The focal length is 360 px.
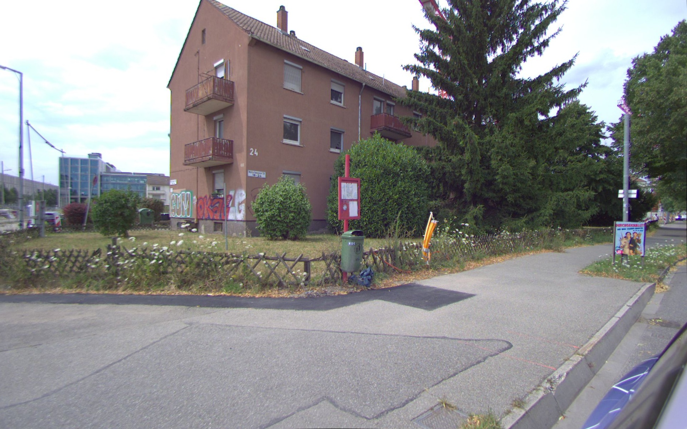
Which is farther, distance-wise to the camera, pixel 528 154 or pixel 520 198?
pixel 528 154

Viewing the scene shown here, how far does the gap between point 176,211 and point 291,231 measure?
11804mm

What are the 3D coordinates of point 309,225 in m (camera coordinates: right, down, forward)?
(-1.24, 0.59, 14.89)

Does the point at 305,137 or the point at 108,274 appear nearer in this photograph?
the point at 108,274

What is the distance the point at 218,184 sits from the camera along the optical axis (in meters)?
18.9

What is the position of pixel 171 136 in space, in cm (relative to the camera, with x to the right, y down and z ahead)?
(-1080, -459, 2293)

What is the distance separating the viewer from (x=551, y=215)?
1691cm

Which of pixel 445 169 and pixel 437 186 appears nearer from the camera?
pixel 445 169

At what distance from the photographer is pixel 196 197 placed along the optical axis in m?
20.3

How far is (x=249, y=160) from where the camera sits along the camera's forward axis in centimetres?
1684

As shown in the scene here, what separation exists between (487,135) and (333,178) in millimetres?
8530

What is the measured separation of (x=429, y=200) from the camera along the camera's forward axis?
57.8 ft

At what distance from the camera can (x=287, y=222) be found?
45.8 ft

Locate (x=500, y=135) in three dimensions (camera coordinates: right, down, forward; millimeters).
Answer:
(8156, -3649, 17970)

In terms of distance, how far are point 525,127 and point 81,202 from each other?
96.8 ft

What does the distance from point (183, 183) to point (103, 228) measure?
22.1 ft

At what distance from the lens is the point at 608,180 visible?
116 feet

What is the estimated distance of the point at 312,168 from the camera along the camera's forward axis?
19.7 metres

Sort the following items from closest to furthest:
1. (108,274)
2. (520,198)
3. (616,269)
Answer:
1. (108,274)
2. (616,269)
3. (520,198)

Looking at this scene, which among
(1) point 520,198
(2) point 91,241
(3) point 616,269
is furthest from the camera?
(1) point 520,198

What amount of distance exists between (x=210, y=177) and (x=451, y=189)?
12919 mm

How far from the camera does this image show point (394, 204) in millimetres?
15877

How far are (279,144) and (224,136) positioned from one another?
9.36 ft
